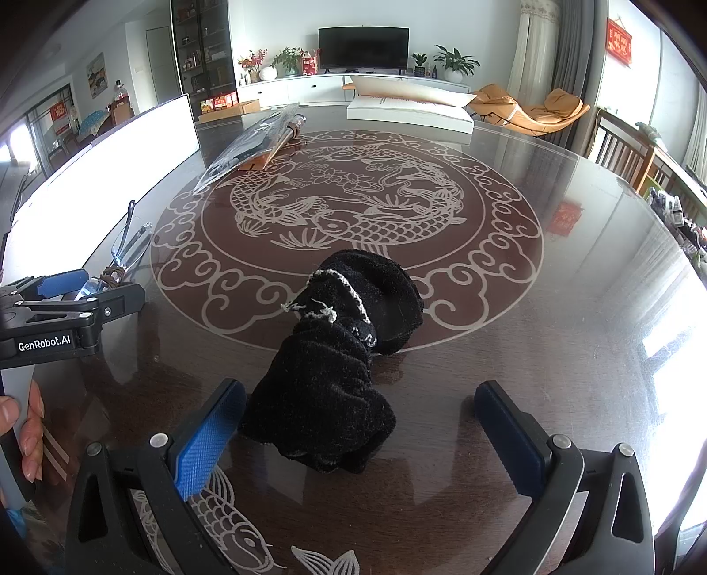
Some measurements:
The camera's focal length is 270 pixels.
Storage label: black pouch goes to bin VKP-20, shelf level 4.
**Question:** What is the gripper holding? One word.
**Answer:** Nothing

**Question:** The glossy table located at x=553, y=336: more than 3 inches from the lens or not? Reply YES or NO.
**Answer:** YES

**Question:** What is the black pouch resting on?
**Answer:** The glossy dark table

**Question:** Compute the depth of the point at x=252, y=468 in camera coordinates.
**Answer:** approx. 3.3 inches

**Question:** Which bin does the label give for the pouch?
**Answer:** Bin VKP-20

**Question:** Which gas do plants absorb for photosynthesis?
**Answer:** Carbon dioxide

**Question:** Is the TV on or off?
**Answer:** The TV screen is dark, so it looks switched off.

